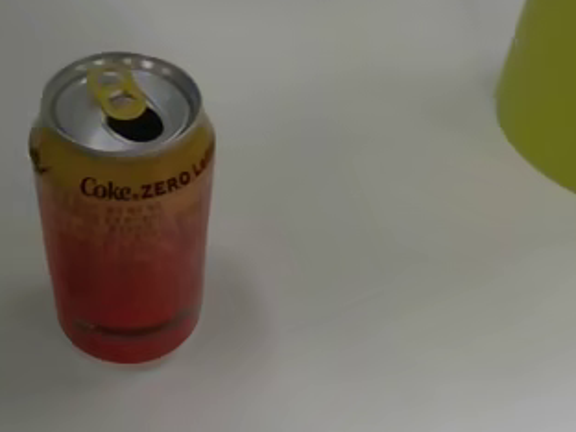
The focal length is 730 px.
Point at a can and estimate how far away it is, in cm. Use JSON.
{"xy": [120, 170], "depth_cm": 23.5}
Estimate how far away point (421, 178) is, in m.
0.431
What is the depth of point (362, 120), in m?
0.460
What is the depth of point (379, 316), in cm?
36.1
